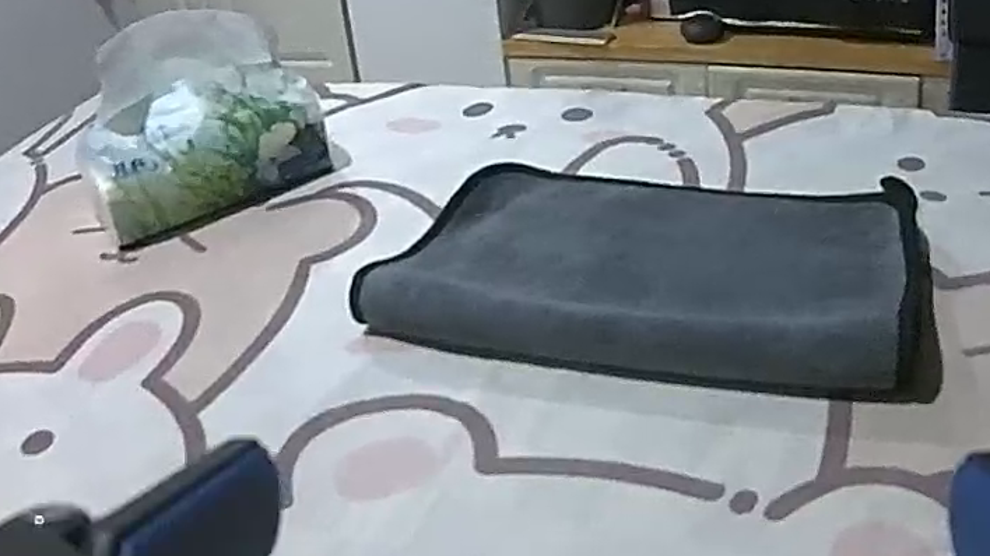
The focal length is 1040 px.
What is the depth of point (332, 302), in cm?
60.0
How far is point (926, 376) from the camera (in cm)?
49.7
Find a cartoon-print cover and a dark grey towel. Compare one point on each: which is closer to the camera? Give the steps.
Cartoon-print cover: pixel (529, 551), depth ~ 42.0 cm
Dark grey towel: pixel (590, 273), depth ~ 58.3 cm
Comparison: 42.0 < 58.3
Closer to the camera: cartoon-print cover
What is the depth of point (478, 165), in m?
0.746
